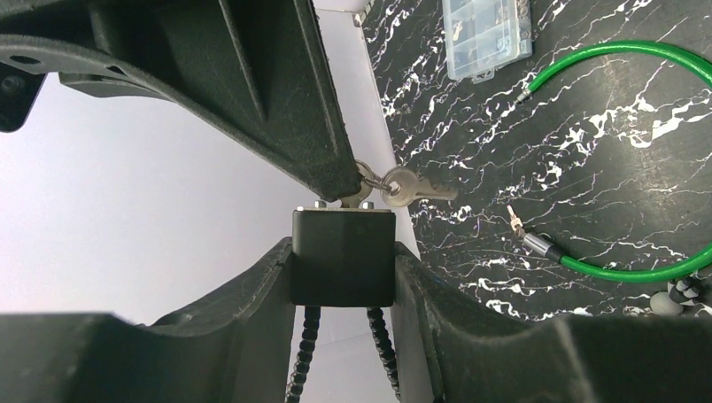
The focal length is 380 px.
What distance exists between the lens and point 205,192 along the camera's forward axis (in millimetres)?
736

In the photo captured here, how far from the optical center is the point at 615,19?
1.415 feet

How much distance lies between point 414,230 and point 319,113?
75.9 centimetres

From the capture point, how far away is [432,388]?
0.221 ft

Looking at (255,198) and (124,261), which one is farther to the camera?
(255,198)

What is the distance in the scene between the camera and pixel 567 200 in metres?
0.512

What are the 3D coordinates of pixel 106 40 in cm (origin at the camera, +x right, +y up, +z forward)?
(-7.5, 4.9, 11.2)

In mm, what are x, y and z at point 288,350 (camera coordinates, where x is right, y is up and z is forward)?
(-21, -45, 116)

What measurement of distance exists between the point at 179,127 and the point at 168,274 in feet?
0.943

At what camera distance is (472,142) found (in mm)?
661

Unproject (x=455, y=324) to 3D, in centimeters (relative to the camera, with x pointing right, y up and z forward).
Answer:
(1.8, -2.2, 6.9)

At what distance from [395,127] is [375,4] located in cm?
29.5

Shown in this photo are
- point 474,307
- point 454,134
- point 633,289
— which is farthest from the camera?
point 454,134

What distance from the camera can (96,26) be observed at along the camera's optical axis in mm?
113

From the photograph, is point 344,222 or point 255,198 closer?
point 344,222

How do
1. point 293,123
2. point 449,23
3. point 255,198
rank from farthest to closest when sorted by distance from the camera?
point 255,198, point 449,23, point 293,123

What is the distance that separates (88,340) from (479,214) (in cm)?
67.4

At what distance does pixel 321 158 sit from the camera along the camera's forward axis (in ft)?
0.395

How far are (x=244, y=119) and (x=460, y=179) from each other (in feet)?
2.031

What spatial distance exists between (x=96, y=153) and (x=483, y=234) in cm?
70.5

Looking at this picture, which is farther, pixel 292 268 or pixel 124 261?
pixel 124 261

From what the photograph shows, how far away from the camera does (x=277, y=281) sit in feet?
0.328

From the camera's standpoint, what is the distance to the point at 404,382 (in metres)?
0.101
